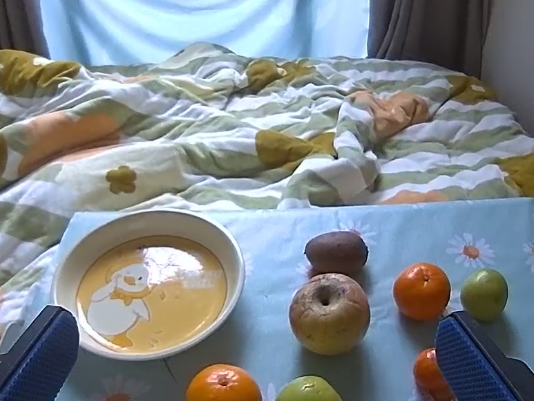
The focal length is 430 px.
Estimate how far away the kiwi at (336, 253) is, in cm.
45.7
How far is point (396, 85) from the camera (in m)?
1.270
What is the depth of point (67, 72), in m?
1.040
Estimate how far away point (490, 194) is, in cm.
75.0
